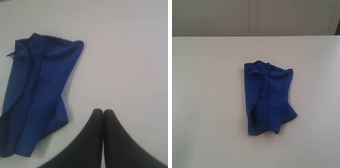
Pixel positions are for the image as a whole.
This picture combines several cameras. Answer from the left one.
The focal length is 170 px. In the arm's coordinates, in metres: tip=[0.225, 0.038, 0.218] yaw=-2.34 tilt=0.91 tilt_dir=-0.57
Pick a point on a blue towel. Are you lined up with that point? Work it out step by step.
Blue towel: pixel (35, 95)
Spot straight below the gripper: (129, 155)
Gap right in the image ≈ -0.202 m
Gap up in the image ≈ 0.127 m
Image right, in the arm's axes = (cos(yaw), sin(yaw)) = (cos(-2.34), sin(-2.34)) = (-0.696, -0.718)
Image up, in the arm's axes = (-sin(yaw), cos(yaw)) = (0.718, -0.696)
Move = gap right * image right + gap up * image up = -0.202 * (-0.696, -0.718) + 0.127 * (0.718, -0.696) = (0.232, 0.057) m
New position = tip + move = (0.225, 0.038) + (0.232, 0.057) = (0.457, 0.095) m
Distance to move = sqrt(0.232^2 + 0.057^2) = 0.239 m
Lined up (within 0.02 m)? 0.239 >= 0.02, so no
